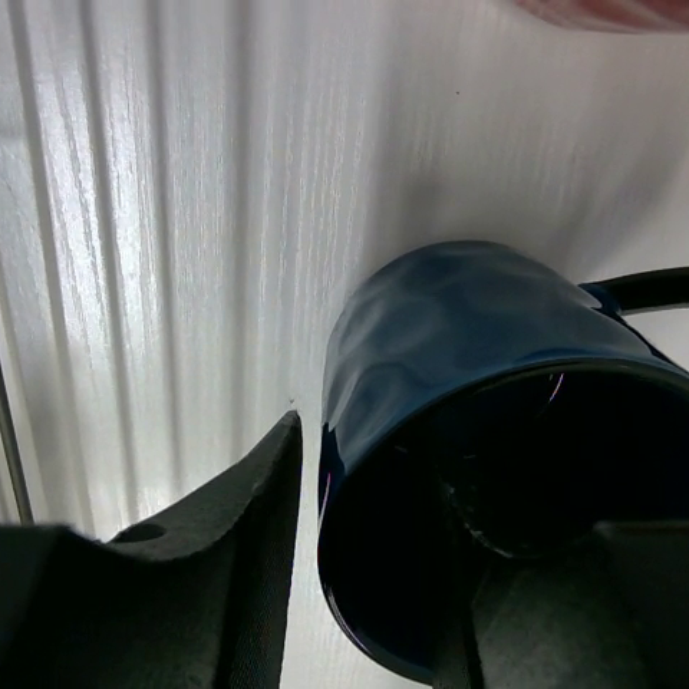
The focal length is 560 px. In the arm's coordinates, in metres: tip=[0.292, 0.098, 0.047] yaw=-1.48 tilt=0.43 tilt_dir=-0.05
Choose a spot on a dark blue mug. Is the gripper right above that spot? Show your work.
Dark blue mug: pixel (594, 445)
Where the gripper would land: (353, 423)
Gap right in the image ≈ 0.066 m
Gap up in the image ≈ -0.009 m
Image right, in the arm's axes = (cos(yaw), sin(yaw)) = (cos(-1.48), sin(-1.48)) = (0.091, -0.996)
Image up, in the arm's axes = (-sin(yaw), cos(yaw)) = (0.996, 0.091)
Move = gap right × image right + gap up × image up = 0.066 × (0.091, -0.996) + (-0.009) × (0.996, 0.091) = (-0.003, -0.067) m
Target = tip + move = (0.292, 0.098) + (-0.003, -0.067) = (0.289, 0.031) m
Distance to move = √((-0.003)² + (-0.067)²) = 0.067 m
Lined up (within 0.02 m)? 0.067 ≥ 0.02, so no
